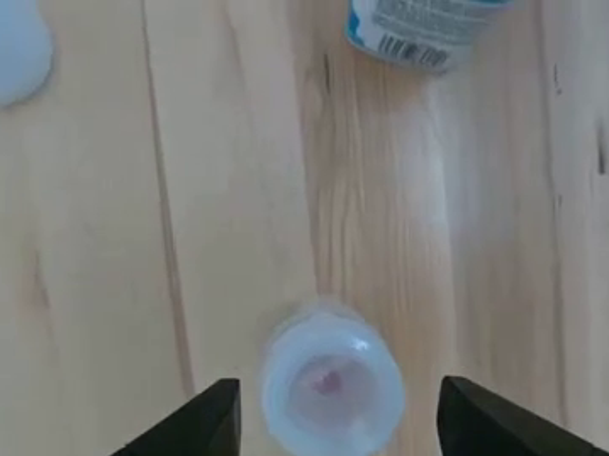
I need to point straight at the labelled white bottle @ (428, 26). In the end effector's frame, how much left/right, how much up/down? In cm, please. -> right by 2.4, then up by 7.3
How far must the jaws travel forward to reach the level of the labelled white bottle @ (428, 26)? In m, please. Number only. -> 0.055
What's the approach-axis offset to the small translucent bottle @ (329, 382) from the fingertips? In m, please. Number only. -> 0.011
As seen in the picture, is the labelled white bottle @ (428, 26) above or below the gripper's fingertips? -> above
